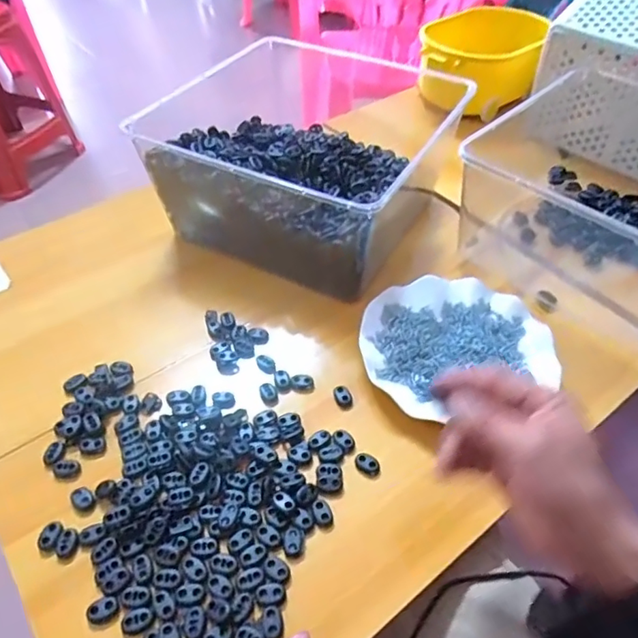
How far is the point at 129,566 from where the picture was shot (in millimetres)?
399

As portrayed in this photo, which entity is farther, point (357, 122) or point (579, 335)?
point (357, 122)

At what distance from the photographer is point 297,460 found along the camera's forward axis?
1.496 feet

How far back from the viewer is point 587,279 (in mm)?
625

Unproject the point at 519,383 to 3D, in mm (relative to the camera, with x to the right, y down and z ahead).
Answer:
(128, 41, 344)

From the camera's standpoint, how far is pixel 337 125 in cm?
88.1

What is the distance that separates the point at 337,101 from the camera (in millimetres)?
1554

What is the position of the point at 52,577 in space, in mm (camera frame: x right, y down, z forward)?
(-196, 190, 395)

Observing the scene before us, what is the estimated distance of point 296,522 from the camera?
419 mm

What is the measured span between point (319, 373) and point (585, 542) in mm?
337

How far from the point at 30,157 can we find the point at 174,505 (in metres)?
1.495

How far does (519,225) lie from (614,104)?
8.54 inches

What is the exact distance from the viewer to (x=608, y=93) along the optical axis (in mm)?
706

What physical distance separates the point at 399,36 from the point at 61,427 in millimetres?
1192

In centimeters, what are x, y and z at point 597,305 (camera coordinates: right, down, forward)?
(30.2, -1.4, 58.3)

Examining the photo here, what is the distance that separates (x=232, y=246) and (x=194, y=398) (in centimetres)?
18.5

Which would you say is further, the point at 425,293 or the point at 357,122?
the point at 357,122

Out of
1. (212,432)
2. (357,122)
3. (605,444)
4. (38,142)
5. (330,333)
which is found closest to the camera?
(212,432)

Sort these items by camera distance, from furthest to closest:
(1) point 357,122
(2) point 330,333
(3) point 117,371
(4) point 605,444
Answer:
1. (4) point 605,444
2. (1) point 357,122
3. (2) point 330,333
4. (3) point 117,371

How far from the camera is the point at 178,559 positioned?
0.402m

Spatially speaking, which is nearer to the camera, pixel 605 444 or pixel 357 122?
pixel 357 122

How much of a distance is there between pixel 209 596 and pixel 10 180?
60.45 inches

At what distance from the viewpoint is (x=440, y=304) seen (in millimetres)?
570
